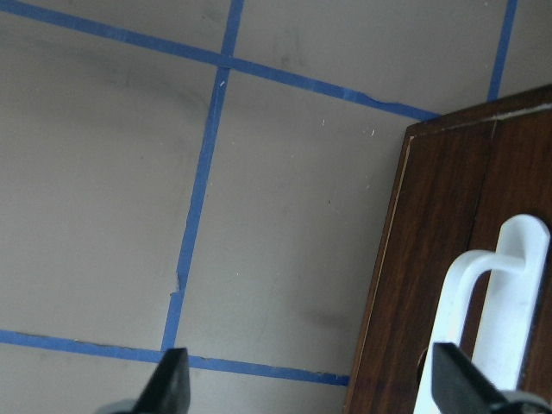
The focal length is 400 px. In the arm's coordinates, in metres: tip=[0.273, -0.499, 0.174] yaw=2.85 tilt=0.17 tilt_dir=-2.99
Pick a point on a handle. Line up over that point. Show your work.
Handle: pixel (500, 319)
Spot straight below the gripper: (261, 273)
Error right in the image ≈ 0.097 m
Error up in the image ≈ 0.003 m
Image right, in the arm's axes = (cos(yaw), sin(yaw)) = (cos(2.85), sin(2.85)) = (-0.958, 0.287)
Image up, in the arm's axes = (-sin(yaw), cos(yaw)) = (-0.287, -0.958)
Move = error right × image right + error up × image up = 0.097 × (-0.958, 0.287) + 0.003 × (-0.287, -0.958) = (-0.094, 0.025) m
Goal = tip + move = (0.273, -0.499) + (-0.094, 0.025) = (0.179, -0.474) m
Distance to move = √((-0.094)² + 0.025²) = 0.097 m
Lined up before the move (within 0.02 m)? 0.097 ≥ 0.02, so no
